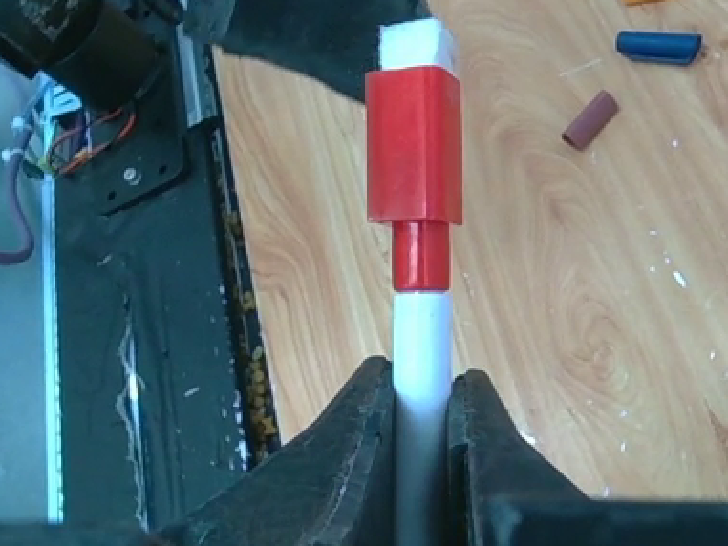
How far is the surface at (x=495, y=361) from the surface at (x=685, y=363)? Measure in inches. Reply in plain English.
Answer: It's about 3.4 inches.
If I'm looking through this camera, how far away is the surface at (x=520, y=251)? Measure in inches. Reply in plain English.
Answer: Close to 15.7 inches.
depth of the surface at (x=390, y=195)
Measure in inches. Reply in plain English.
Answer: The depth is 4.9 inches.
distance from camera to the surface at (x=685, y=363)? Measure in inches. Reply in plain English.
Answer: About 13.3 inches.
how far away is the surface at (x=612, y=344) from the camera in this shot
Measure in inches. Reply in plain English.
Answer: 14.1 inches, roughly.
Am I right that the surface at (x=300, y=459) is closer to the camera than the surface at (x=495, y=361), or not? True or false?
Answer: true
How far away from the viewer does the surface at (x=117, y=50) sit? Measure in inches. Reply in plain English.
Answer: About 21.1 inches from the camera.
